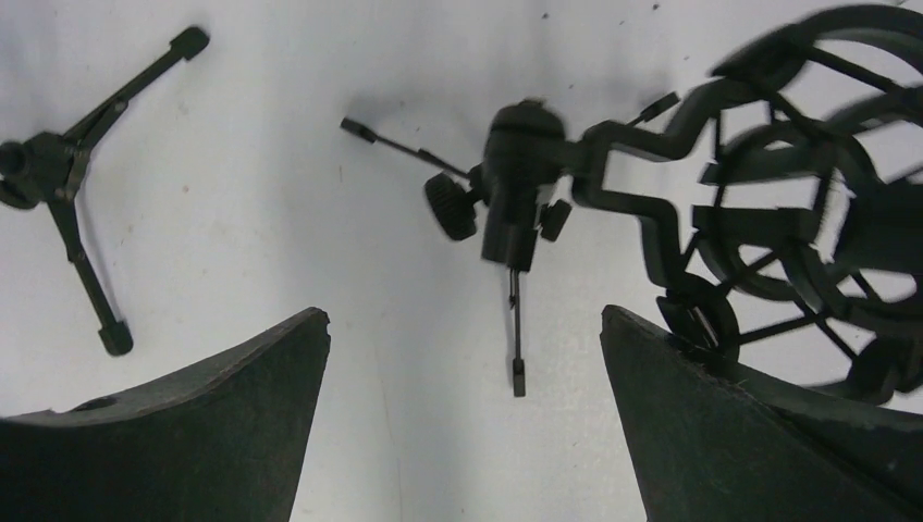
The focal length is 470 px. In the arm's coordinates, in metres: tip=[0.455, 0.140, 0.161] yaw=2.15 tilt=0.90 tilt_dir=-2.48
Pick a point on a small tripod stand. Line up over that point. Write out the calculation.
Small tripod stand: pixel (46, 162)
Spot straight below the gripper: (487, 293)
Offset right in the picture ≈ -0.256 m
Offset up in the picture ≈ 0.076 m
Picture right, in the arm's axes = (cos(yaw), sin(yaw)) = (cos(2.15), sin(2.15)) = (-0.547, 0.837)
Picture up, in the arm's axes = (-sin(yaw), cos(yaw)) = (-0.837, -0.547)
Move = offset right · picture right + offset up · picture up = -0.256 · (-0.547, 0.837) + 0.076 · (-0.837, -0.547) = (0.076, -0.256) m
Goal = tip + move = (0.455, 0.140) + (0.076, -0.256) = (0.531, -0.116) m
Distance to move = √(0.076² + (-0.256)²) = 0.267 m
Lined up to begin with (within 0.02 m)? 0.267 ≥ 0.02, so no
